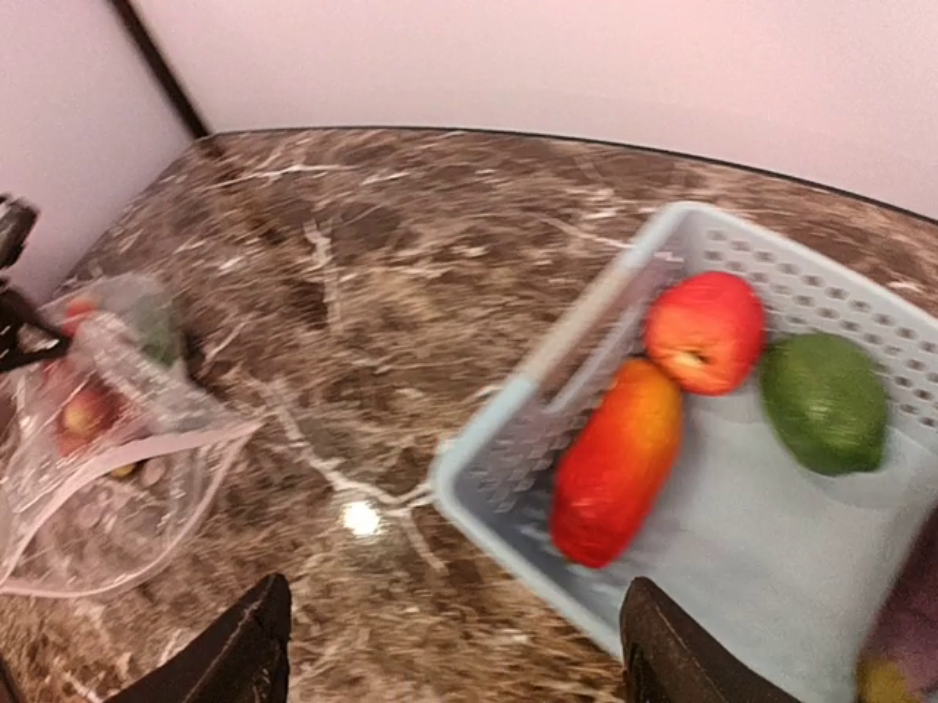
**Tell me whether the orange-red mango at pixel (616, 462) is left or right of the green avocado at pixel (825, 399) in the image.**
left

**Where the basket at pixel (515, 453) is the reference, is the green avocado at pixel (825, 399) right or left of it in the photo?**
right

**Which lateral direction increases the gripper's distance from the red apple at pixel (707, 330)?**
left

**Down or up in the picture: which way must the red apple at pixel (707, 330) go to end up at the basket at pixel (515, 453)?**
down

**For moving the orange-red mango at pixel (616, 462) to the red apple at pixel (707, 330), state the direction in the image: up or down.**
up

